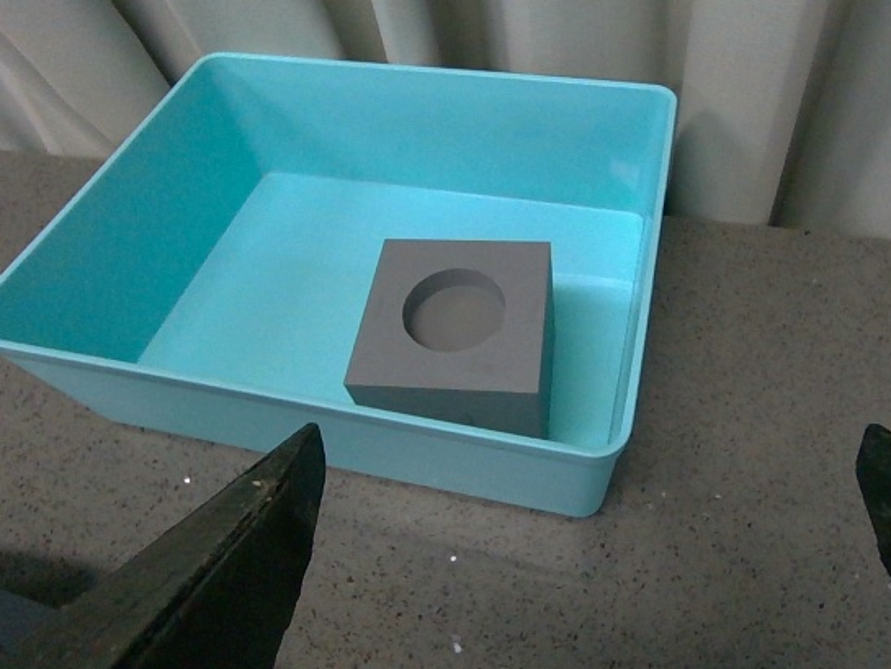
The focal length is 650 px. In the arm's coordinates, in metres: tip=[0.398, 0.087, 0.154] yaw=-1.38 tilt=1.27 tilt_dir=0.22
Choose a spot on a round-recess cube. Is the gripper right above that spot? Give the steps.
Round-recess cube: at (460, 327)
Where the gripper would land: below the image
Gap right in the image ~ -0.053 m
Gap up in the image ~ 0.151 m
Image right, in the arm's axes = (cos(yaw), sin(yaw)) = (cos(-1.38), sin(-1.38)) = (0.190, -0.982)
Image up, in the arm's axes = (-sin(yaw), cos(yaw)) = (0.982, 0.190)
Move = gap right * image right + gap up * image up = -0.053 * (0.190, -0.982) + 0.151 * (0.982, 0.190) = (0.138, 0.081) m
New position = tip + move = (0.398, 0.087) + (0.138, 0.081) = (0.536, 0.168) m
Distance to move = sqrt(0.138**2 + 0.081**2) = 0.160 m
Lined up (within 0.02 m)? 0.160 >= 0.02, so no
